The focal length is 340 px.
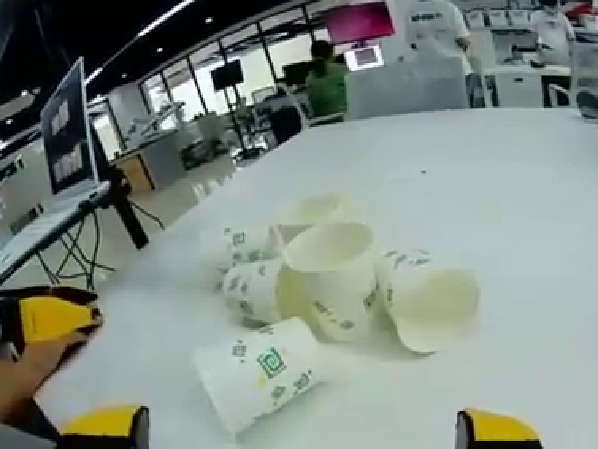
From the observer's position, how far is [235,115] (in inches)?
171.86

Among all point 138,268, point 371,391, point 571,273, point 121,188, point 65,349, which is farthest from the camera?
point 121,188

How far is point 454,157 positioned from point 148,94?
6075 mm

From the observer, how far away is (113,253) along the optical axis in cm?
277.2

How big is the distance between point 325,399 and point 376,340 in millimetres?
69

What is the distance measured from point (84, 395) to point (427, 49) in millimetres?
2307

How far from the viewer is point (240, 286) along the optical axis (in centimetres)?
30.8

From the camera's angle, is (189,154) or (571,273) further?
(189,154)

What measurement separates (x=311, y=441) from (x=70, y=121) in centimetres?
64.8

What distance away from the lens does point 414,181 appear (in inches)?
21.17

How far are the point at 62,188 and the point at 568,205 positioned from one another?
93.8 cm

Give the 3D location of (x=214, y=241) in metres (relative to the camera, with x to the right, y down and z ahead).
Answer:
(-0.104, 0.021, 0.402)

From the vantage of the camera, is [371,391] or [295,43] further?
[295,43]

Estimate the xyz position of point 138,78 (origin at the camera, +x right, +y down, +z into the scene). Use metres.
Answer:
(-2.936, -2.756, 5.240)

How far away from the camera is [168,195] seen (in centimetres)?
391.8

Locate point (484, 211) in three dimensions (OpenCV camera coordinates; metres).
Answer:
(0.245, -0.021, 0.394)

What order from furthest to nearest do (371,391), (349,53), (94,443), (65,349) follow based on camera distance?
(349,53) > (65,349) > (371,391) > (94,443)

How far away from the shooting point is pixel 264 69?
14.471 ft

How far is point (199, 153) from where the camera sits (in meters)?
4.825

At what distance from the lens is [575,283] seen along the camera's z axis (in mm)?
232

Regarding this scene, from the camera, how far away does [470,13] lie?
2.895m

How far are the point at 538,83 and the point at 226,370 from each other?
263.8 centimetres

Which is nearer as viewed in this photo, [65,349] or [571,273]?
[571,273]
